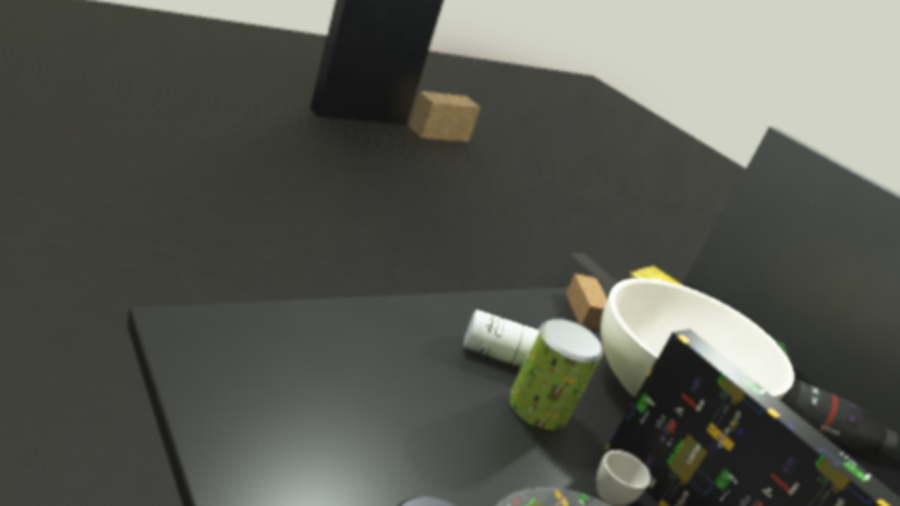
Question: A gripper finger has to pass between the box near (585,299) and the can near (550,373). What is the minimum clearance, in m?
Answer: 0.201

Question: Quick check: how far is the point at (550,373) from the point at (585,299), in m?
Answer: 0.296

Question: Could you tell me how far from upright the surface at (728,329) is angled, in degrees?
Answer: 8

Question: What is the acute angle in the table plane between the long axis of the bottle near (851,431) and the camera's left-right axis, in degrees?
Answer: 17

